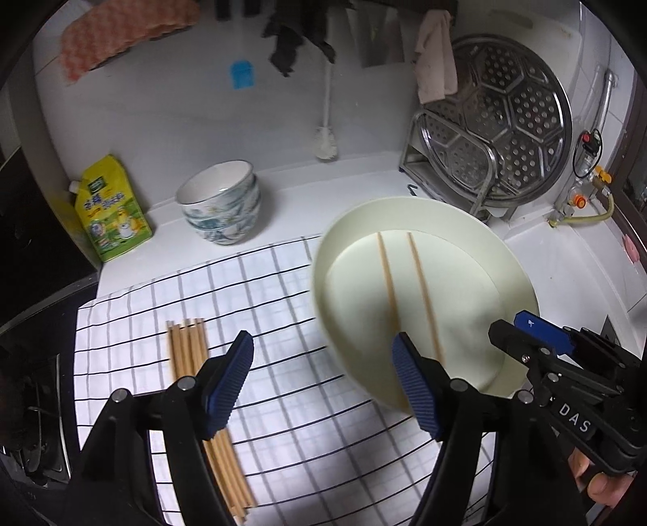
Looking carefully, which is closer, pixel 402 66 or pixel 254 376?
pixel 254 376

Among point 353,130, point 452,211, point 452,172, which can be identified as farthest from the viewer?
point 353,130

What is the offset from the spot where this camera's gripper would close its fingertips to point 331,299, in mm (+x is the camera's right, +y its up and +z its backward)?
(10, 2, -160)

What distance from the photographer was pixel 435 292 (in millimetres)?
299

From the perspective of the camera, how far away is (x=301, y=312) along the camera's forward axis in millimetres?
305

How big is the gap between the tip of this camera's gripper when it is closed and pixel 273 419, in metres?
0.165

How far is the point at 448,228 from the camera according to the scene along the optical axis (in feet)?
1.121

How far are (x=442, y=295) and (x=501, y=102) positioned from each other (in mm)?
324

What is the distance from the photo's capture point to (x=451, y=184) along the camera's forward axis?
0.399 meters

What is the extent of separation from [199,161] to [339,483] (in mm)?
494

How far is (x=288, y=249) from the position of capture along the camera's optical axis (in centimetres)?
34.5

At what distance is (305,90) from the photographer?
326mm

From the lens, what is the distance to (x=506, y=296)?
0.284 m

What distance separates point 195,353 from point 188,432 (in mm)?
247

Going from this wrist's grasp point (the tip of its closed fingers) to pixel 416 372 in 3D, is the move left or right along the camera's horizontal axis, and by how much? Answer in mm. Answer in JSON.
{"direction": "right", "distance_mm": 36}

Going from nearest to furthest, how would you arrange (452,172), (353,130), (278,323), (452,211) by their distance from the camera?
1. (278,323)
2. (452,211)
3. (452,172)
4. (353,130)

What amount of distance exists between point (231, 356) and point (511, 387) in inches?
10.18

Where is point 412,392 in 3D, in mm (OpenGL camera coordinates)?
(35, -47, -85)

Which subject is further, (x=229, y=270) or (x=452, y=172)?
(x=452, y=172)

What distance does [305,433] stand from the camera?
8.65 inches

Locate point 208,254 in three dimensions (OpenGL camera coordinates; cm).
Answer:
(-17.9, 2.6, -35.9)

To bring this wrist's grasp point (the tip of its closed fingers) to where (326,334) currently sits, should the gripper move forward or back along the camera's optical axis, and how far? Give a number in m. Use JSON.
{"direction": "forward", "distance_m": 0.075}

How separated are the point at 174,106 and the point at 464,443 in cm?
45.2

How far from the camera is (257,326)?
0.291 m

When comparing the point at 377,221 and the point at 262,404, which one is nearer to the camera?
the point at 262,404

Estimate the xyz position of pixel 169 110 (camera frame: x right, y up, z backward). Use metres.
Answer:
(-0.234, 0.245, -0.263)

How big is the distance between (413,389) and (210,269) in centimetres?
30.9
